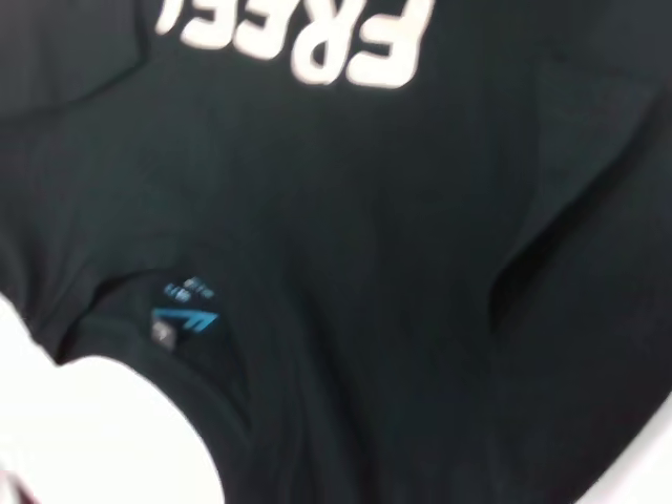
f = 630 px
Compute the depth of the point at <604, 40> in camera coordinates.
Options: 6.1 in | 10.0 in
10.0 in
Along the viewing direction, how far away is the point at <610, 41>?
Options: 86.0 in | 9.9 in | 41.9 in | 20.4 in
9.9 in
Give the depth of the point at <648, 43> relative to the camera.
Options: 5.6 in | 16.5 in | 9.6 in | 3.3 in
9.6 in
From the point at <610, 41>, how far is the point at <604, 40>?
0.1 in
